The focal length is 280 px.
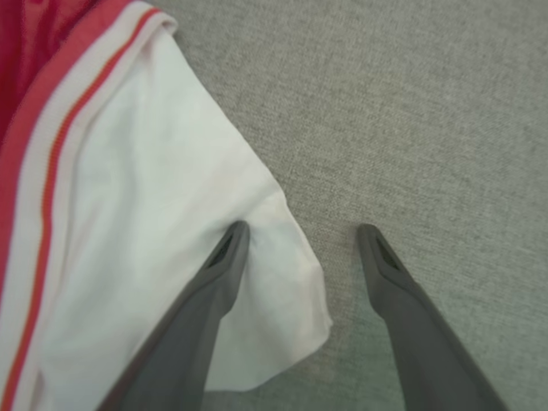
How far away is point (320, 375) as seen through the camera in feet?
0.313

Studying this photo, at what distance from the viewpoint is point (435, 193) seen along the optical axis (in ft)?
0.323

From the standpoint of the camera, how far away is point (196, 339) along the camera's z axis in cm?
7.1

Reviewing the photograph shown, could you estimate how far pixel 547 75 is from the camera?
0.104m

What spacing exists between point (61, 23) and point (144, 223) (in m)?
0.075

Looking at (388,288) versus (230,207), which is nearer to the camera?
(388,288)

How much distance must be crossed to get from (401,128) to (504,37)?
6.2 cm

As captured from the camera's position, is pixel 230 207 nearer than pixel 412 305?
No

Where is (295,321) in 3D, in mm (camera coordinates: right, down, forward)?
(7, 40, 95)

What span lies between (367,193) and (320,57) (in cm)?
5.2

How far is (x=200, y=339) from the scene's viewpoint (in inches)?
2.84

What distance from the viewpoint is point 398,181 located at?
0.098 meters

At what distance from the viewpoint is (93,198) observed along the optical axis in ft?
0.337

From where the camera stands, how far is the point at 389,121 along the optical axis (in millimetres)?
99

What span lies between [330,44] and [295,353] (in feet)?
0.362

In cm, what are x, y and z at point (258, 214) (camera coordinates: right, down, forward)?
(-0.5, 0.3, 10.2)

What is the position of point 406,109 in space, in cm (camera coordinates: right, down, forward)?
(4.9, -3.6, 10.0)

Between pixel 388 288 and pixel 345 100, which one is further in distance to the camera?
pixel 345 100

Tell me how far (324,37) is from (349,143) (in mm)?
40

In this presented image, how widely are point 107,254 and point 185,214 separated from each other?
31mm

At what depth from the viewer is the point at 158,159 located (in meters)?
0.102
